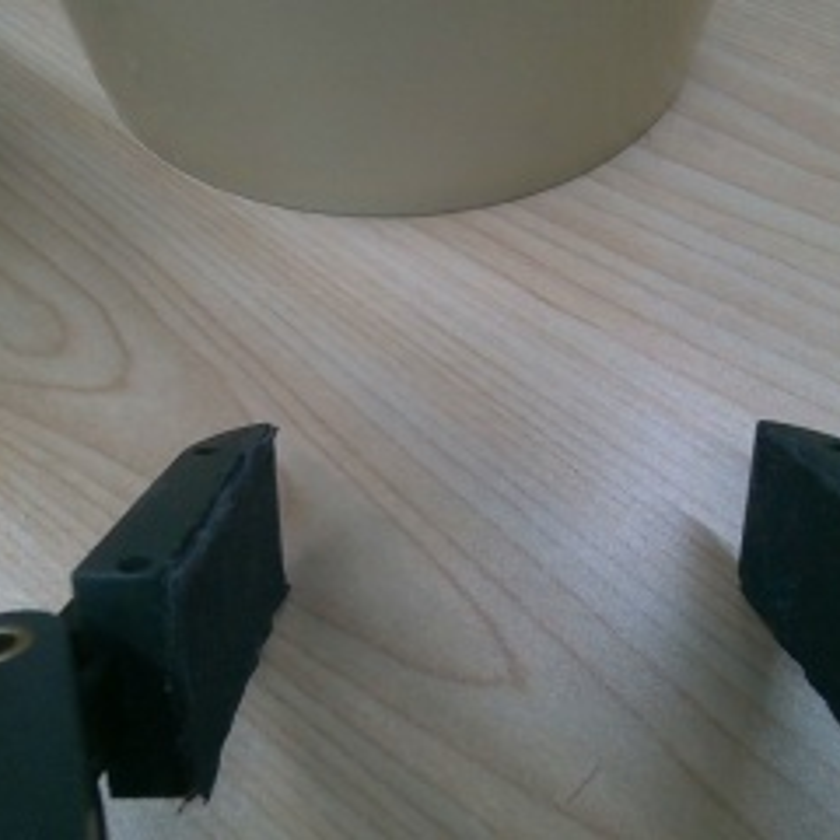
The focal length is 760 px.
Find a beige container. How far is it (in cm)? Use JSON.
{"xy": [341, 106], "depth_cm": 12.0}
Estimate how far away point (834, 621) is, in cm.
7.4
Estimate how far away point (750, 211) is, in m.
0.14
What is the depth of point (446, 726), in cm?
9.6
